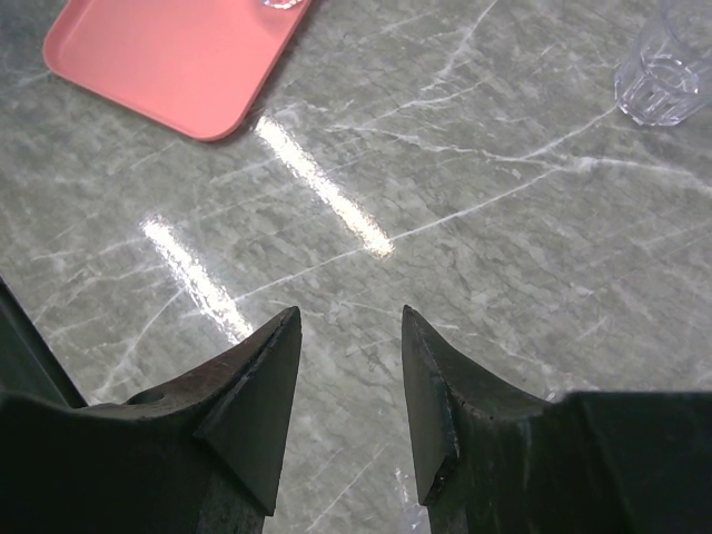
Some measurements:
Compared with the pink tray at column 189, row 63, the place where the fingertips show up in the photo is lower.
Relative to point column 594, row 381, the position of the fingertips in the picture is higher.
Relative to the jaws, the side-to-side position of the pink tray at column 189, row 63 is 159 mm to the left.
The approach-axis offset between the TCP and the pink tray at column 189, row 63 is 318 mm.
